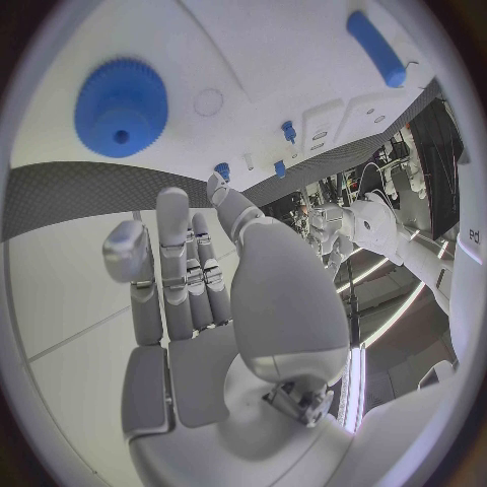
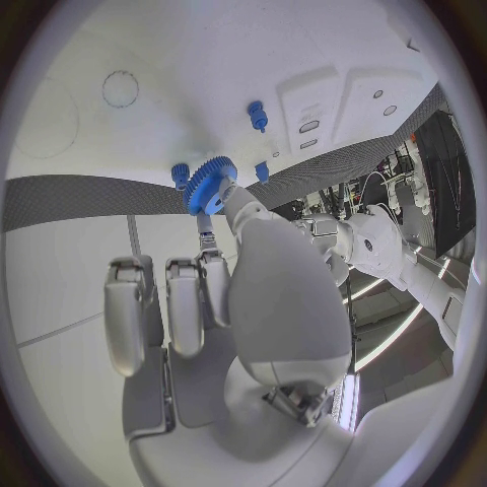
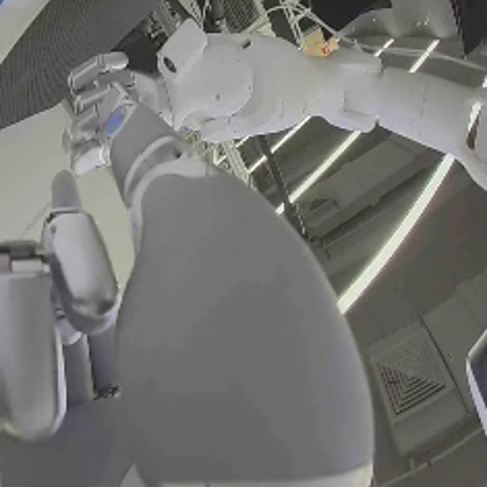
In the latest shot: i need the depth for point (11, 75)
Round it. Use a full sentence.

The camera sees point (11, 75) at a depth of 27 cm.

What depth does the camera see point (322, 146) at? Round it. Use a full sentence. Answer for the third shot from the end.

Looking through the camera, point (322, 146) is about 21 cm away.

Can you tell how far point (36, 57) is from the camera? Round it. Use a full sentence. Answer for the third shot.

In camera coordinates, point (36, 57) has a depth of 29 cm.

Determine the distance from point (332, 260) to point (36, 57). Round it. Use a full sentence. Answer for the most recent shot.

distance from point (332, 260) to point (36, 57) is roughly 349 cm

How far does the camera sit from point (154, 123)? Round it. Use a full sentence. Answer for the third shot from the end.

Point (154, 123) has a depth from the camera of 7 cm.

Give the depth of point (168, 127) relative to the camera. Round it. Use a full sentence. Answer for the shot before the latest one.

The camera depth at point (168, 127) is 9 cm.

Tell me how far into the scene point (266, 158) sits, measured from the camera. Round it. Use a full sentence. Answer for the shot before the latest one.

Looking through the camera, point (266, 158) is about 19 cm away.

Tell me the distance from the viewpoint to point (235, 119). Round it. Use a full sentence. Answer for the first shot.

The distance from the camera to point (235, 119) is 11 cm.

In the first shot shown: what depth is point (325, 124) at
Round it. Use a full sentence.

Relative to the camera, point (325, 124) sits at a depth of 14 cm.

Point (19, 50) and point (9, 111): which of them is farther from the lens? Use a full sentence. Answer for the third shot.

Checking point (19, 50) against point (9, 111), the farther from the camera turns out to be point (9, 111).

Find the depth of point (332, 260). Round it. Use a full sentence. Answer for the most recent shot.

Seen from the camera, point (332, 260) lies at a depth of 347 cm.

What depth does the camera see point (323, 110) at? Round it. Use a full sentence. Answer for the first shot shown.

The camera's distance to point (323, 110) comes out to 11 cm.

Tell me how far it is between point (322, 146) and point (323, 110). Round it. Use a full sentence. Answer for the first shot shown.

The distance from point (322, 146) to point (323, 110) is 11 cm.

